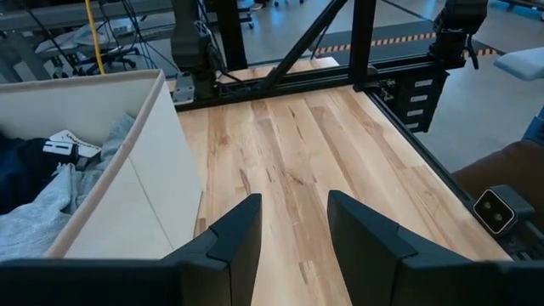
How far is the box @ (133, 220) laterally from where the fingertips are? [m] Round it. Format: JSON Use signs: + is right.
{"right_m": -0.13}
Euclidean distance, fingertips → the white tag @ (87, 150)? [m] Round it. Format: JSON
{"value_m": 0.32}
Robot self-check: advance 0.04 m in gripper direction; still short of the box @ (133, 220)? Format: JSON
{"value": true}
